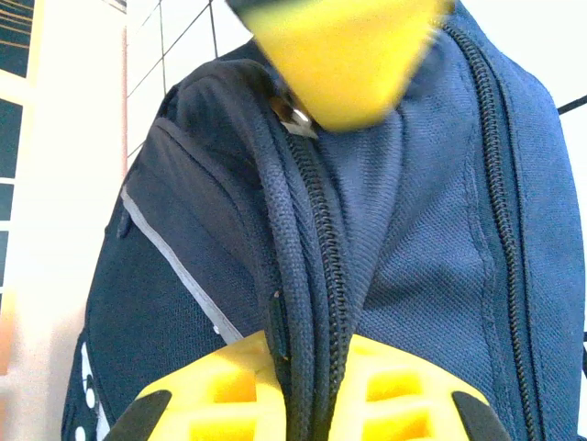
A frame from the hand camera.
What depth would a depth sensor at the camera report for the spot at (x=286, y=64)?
66 mm
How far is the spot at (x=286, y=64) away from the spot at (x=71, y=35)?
631 mm
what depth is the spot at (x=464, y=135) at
113 mm
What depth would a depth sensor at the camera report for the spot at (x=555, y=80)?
174 mm
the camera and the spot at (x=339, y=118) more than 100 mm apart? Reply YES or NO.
NO
